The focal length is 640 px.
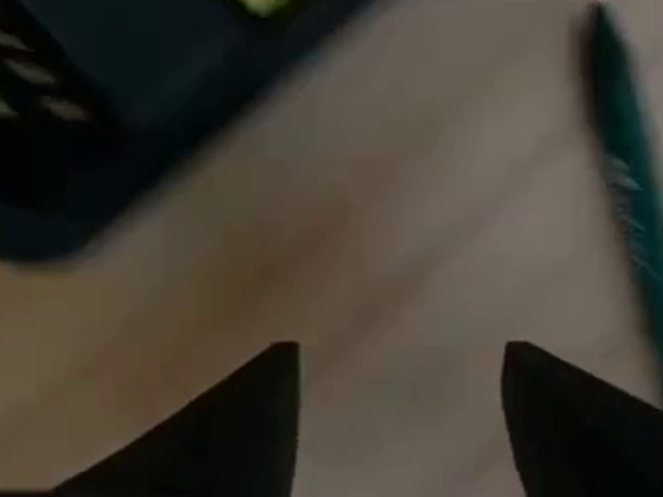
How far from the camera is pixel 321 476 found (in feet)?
0.391

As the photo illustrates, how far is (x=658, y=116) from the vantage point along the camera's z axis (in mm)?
123

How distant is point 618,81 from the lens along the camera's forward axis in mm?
118

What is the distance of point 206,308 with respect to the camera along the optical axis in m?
0.115

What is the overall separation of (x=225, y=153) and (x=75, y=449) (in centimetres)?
5.9

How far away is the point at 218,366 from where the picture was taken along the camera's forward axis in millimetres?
116

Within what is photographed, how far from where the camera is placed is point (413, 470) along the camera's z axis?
121 mm

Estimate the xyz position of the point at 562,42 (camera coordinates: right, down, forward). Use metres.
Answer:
(0.044, -0.039, 0.120)

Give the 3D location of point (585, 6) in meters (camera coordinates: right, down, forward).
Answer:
(0.049, -0.046, 0.120)

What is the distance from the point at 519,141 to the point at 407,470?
2.62 inches

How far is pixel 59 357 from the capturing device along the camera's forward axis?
0.112m

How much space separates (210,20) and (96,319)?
5.5 centimetres

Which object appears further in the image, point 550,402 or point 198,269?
point 198,269

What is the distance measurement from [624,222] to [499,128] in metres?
0.032

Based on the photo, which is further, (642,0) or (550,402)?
(642,0)

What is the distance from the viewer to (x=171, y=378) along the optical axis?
11.5 centimetres

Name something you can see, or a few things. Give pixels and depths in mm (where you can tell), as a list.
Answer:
- black bin (16, 67)
- green crayon (642, 220): 122 mm
